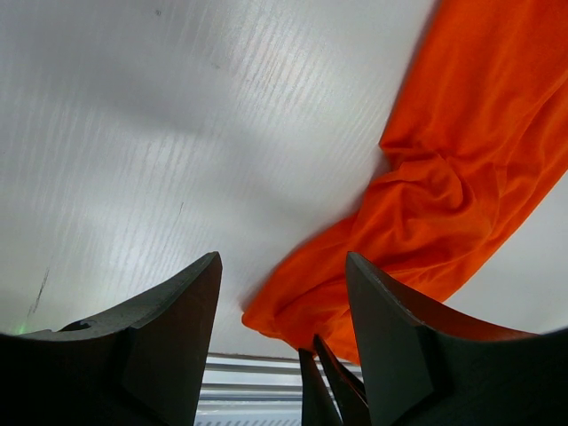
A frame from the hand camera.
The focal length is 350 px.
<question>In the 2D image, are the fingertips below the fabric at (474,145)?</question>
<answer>Yes.</answer>
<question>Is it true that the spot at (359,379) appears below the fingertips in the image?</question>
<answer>Yes.</answer>
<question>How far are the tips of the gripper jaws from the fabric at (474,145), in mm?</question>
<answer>176mm.</answer>
